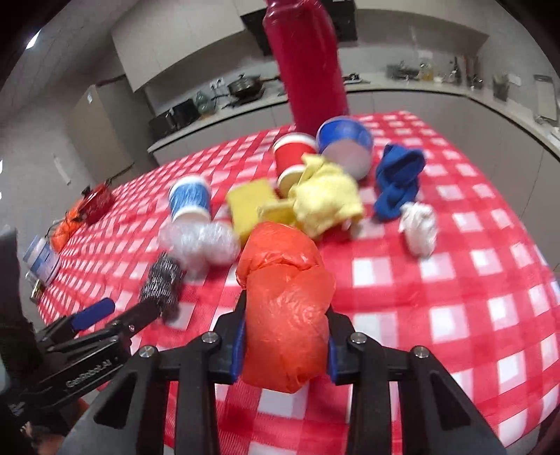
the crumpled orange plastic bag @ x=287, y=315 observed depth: 87 millimeters
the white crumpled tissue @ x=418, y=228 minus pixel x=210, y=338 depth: 82 millimeters
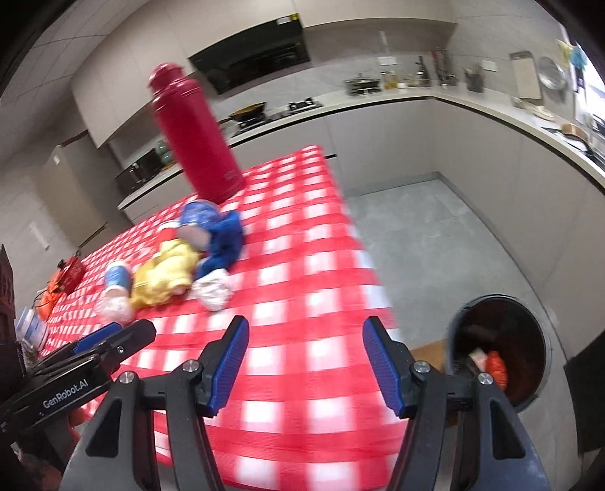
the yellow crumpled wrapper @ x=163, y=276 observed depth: 294 millimeters
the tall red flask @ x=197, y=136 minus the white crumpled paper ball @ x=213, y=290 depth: 135 millimeters
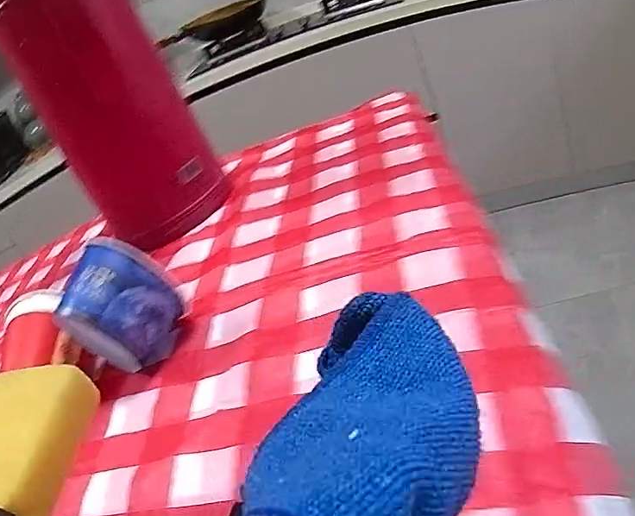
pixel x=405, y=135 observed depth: 472 millimeters
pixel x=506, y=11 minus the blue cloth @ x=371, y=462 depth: 1373 millimeters
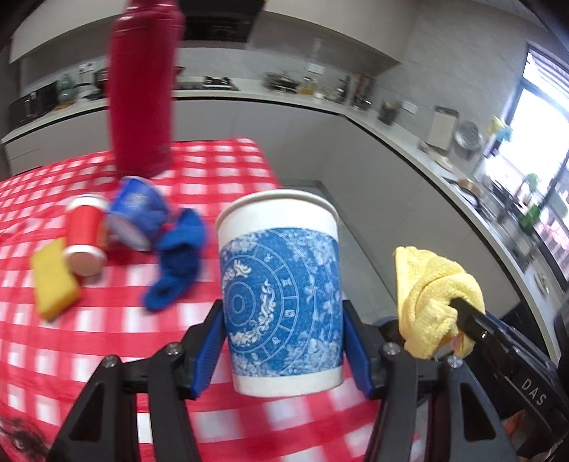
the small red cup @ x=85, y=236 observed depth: 180 millimeters
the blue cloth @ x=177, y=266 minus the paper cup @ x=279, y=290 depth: 127 millimeters
